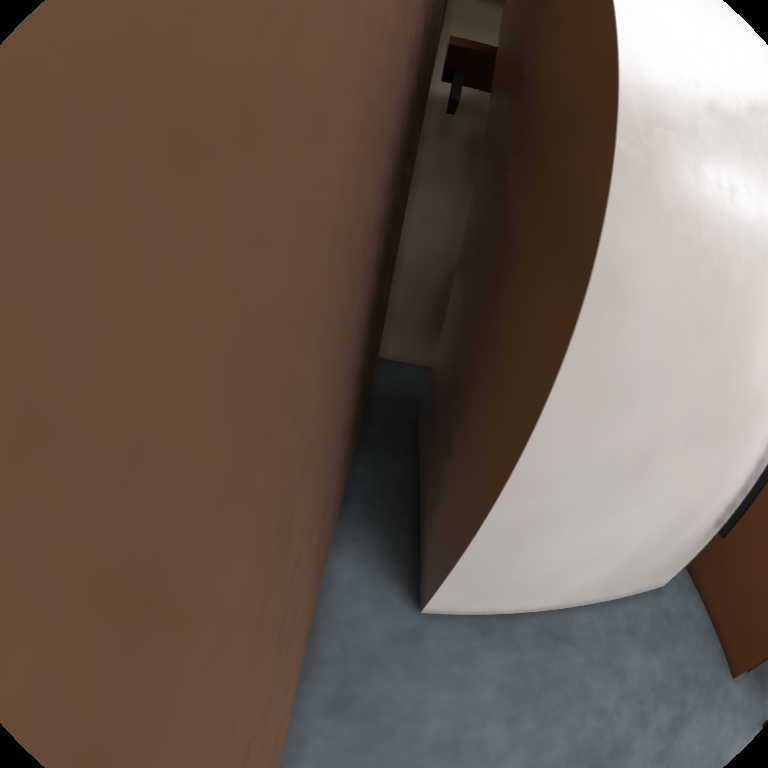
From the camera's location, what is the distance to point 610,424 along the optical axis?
0.304 meters

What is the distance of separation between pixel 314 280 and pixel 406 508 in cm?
78.6

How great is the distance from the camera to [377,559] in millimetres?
663

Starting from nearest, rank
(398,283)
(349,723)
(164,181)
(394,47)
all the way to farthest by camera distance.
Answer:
(164,181) < (394,47) < (349,723) < (398,283)

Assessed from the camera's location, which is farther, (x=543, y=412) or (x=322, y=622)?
(x=322, y=622)

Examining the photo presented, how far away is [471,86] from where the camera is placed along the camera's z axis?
2.929ft

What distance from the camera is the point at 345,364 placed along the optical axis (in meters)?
0.386

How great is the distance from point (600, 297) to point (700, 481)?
1.588 feet

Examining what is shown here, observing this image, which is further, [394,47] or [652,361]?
[652,361]

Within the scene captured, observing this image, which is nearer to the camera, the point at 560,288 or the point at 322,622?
the point at 560,288

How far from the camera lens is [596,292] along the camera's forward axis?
0.242 metres

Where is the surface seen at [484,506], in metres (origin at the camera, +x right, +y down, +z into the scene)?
(0.143, 0.174, 0.399)

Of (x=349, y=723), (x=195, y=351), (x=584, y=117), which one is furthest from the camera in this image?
(x=349, y=723)

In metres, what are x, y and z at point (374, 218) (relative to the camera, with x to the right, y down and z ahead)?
(-0.012, -0.212, 0.357)

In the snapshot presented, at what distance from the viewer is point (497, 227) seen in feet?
1.837

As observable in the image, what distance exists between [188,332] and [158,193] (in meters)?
0.035

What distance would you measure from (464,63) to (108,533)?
4.971 ft

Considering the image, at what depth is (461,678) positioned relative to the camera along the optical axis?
0.403 m

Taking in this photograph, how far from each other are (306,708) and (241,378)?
0.623 m

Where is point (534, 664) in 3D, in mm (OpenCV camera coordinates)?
(330, 615, 419)

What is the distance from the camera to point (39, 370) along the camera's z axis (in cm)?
2.5

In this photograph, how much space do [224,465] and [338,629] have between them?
0.611 m

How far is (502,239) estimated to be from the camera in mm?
521
